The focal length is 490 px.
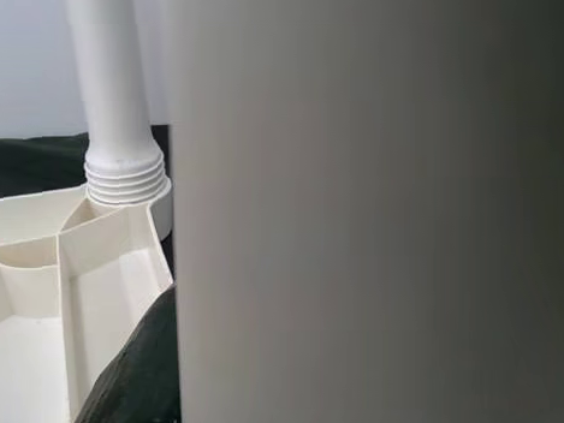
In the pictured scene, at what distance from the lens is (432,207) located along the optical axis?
1.84 inches

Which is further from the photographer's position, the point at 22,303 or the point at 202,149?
the point at 22,303

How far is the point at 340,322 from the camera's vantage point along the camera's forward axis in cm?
5.3

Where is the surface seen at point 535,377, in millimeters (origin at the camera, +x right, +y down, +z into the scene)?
(29, 19, 55)

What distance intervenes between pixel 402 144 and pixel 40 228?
0.377 m

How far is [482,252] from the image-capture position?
4.9 centimetres

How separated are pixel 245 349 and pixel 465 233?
0.092 feet

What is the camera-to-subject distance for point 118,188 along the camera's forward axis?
37.5cm

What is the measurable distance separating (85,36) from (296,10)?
35.2 centimetres

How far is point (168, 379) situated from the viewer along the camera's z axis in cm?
6.7

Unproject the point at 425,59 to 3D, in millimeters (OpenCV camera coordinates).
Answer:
(13, -14, 44)

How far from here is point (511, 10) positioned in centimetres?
4.4

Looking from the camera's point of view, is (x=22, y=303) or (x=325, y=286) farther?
(x=22, y=303)

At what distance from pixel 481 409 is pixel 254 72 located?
1.80 inches

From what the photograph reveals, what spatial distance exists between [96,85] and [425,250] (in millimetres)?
362

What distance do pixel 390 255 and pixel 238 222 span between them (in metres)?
0.017

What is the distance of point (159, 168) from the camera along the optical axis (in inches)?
15.47

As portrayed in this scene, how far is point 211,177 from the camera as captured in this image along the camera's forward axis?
0.177ft

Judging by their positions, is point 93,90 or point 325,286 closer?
point 325,286

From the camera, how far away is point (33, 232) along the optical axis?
36.5cm

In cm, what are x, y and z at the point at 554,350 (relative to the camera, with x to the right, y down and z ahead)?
(3.0, 1.5, 5.3)
